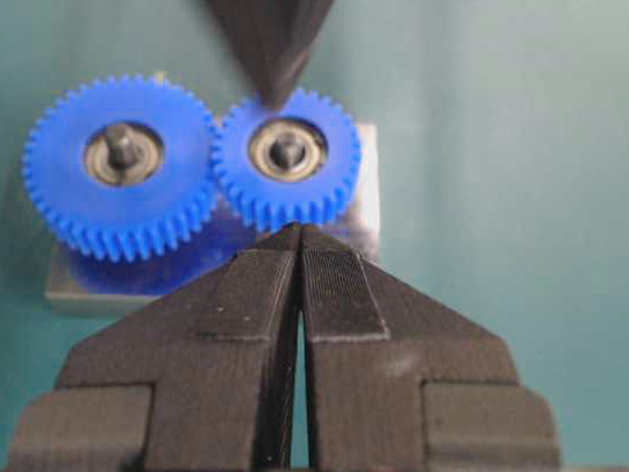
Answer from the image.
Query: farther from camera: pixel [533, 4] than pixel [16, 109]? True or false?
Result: True
